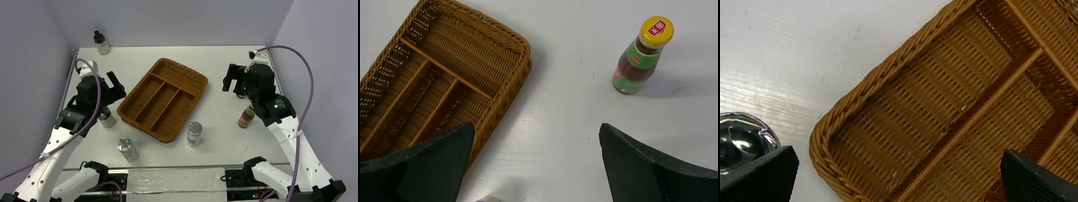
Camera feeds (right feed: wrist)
TCP to the tray at pixel (x=1005, y=127) along tool axis (centimeters) = 17.7
the tray at pixel (x=1005, y=127) lateral side = right
